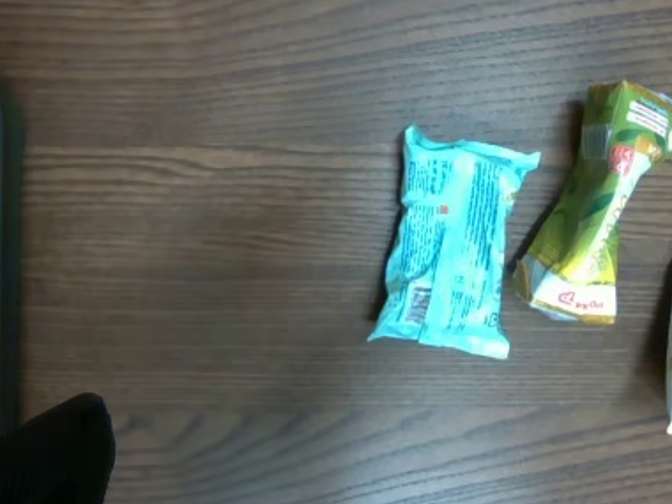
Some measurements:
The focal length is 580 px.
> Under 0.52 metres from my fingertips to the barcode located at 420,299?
yes
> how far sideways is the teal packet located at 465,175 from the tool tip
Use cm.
right: 3.6 centimetres
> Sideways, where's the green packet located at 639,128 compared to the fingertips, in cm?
right: 12.2 centimetres
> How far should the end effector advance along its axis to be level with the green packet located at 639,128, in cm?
21.6 centimetres
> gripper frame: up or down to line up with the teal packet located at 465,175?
down
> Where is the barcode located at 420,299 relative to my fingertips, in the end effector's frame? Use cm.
right: 1.0 centimetres; down: 11.2 centimetres; forward: 20.7 centimetres
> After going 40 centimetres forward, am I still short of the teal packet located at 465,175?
no
